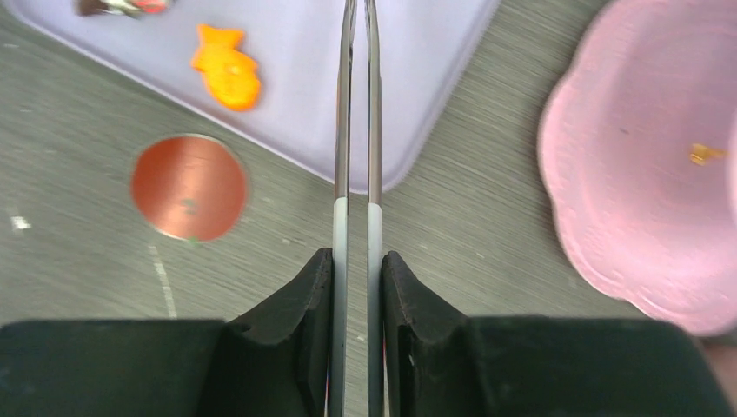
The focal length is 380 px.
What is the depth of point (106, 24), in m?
0.26
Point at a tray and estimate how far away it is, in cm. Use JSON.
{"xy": [431, 29], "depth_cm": 26.9}
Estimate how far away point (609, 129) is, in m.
0.28
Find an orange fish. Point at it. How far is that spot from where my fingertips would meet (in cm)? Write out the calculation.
Where the fingertips would meet: at (356, 258), depth ≈ 14.9 cm
Orange fish: at (226, 67), depth ≈ 25.3 cm
Forward = object depth - fingertip depth = 25.3 - 14.9 = 10.4 cm
Right of the fingertips ≈ -9.0 cm
Down from the fingertips ≈ -11.7 cm
Total distance = sqrt(forward^2 + right^2 + down^2) = sqrt(10.4^2 + (-9.0)^2 + (-11.7)^2) = 18.1 cm
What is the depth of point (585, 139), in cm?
27.7
